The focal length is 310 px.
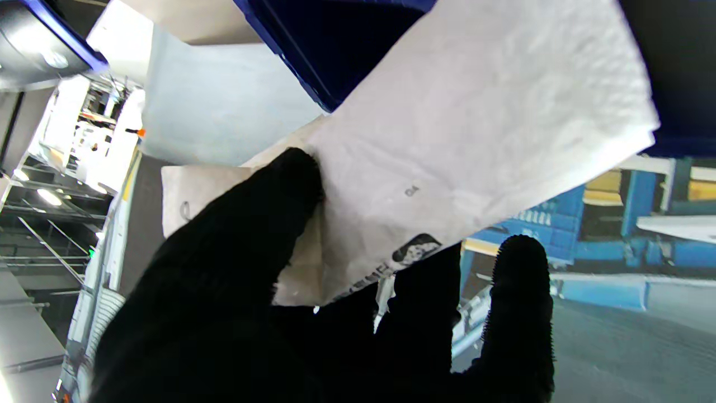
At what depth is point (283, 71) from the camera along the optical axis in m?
0.71

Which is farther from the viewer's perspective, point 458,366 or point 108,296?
point 108,296

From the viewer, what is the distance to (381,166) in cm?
8.7

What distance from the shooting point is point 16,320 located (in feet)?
7.99

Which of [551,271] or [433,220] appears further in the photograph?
[551,271]

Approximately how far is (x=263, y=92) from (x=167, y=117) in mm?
308

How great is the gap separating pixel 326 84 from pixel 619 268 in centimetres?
44.3

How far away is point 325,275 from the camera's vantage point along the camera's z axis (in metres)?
0.11

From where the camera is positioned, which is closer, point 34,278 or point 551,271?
point 551,271

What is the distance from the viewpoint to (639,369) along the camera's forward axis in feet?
1.02

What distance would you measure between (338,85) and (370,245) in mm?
453

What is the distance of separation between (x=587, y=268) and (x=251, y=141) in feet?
2.18

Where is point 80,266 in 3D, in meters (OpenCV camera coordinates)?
(-3.176, 0.718, 3.650)

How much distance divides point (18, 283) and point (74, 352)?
3.07 meters

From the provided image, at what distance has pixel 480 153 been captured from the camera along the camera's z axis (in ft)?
0.25

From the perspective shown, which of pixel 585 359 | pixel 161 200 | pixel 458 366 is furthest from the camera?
pixel 161 200

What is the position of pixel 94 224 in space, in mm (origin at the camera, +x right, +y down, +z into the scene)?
(-3604, 254, 4395)

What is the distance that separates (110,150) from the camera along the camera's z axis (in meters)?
4.60

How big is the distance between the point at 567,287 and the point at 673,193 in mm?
148

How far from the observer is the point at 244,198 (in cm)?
7.2

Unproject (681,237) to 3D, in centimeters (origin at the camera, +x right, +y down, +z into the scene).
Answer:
(35.7, 3.2, 31.6)

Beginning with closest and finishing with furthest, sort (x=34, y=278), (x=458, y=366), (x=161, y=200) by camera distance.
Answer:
(x=458, y=366)
(x=161, y=200)
(x=34, y=278)

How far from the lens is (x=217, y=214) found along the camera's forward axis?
0.221ft
